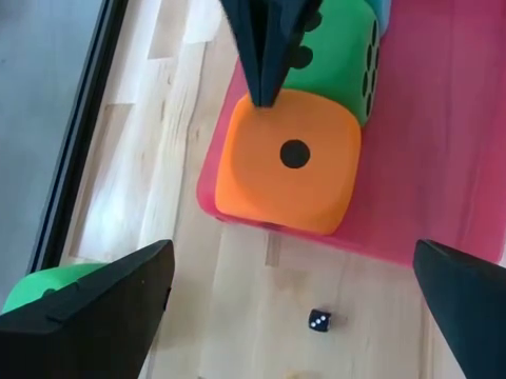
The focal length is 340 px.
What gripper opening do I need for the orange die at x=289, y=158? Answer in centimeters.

About 7.8 centimetres

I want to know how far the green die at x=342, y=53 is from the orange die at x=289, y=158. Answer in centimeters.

About 7.5 centimetres

